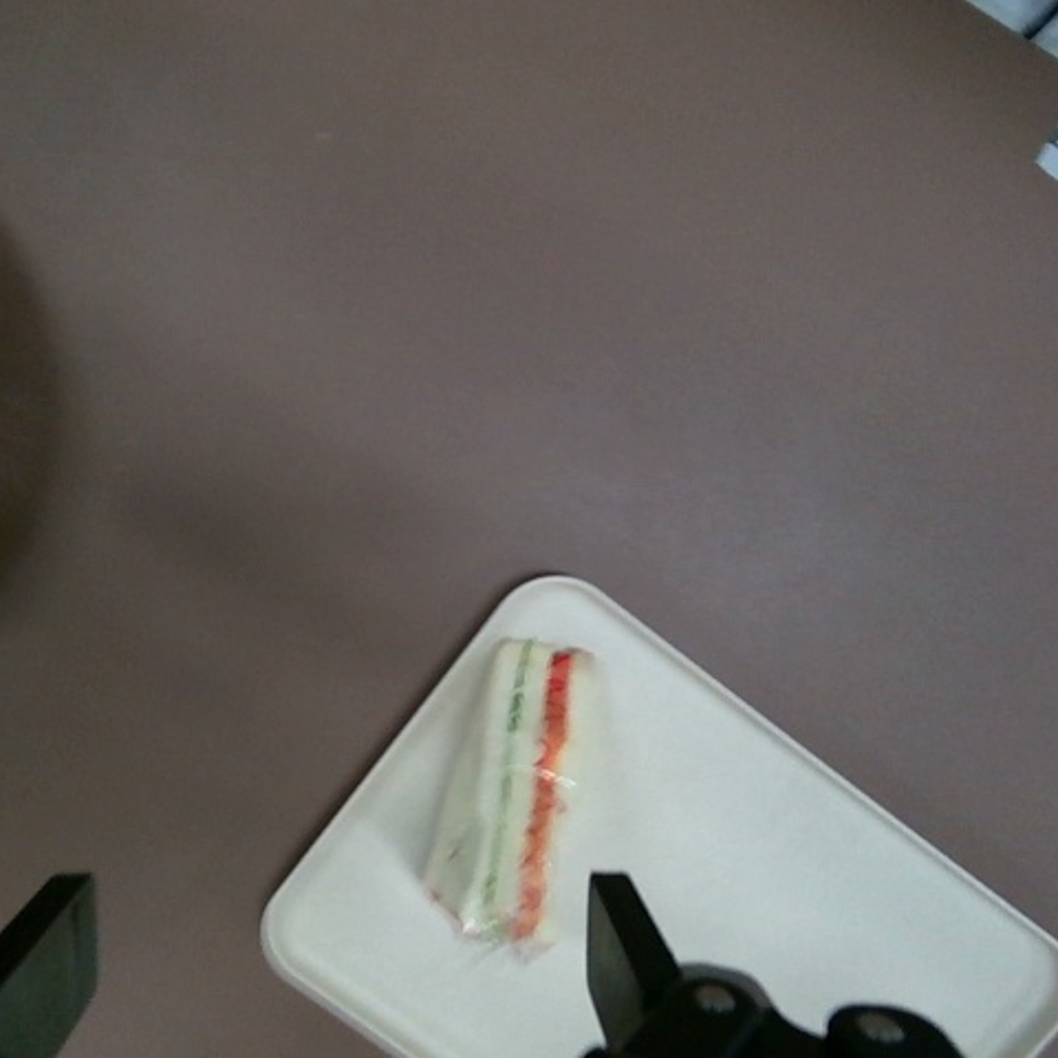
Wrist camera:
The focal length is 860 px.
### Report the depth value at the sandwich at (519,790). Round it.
39 cm.

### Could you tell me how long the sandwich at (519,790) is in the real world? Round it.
15 cm.

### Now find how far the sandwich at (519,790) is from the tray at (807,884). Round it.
18 cm.

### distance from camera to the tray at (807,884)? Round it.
45 cm.

